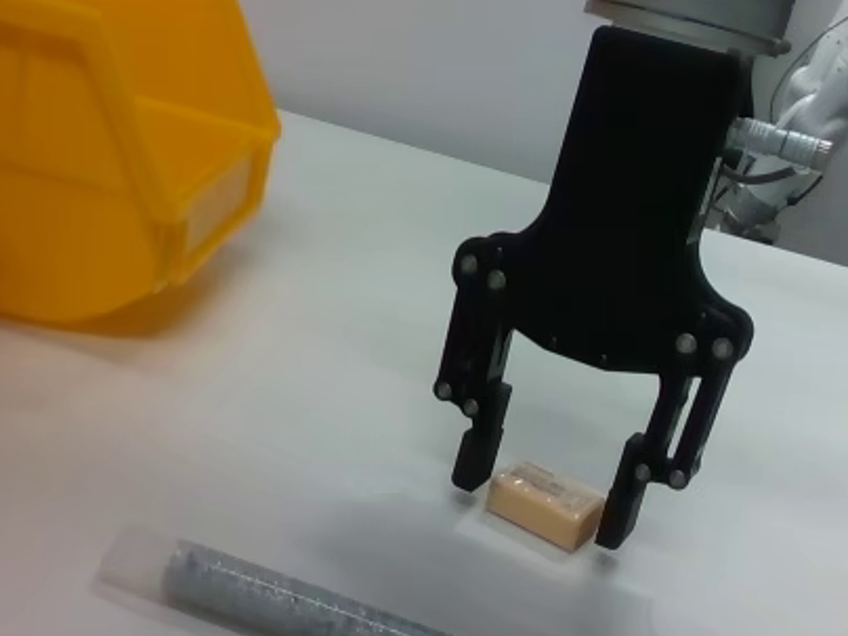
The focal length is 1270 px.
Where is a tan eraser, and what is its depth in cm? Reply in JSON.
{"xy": [542, 502], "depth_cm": 39.9}
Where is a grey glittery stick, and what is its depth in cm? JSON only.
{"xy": [210, 582], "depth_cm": 32.8}
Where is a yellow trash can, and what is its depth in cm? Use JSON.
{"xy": [116, 126], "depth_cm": 42.5}
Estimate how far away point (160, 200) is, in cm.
43.2
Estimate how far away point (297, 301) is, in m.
0.540
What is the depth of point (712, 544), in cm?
42.4
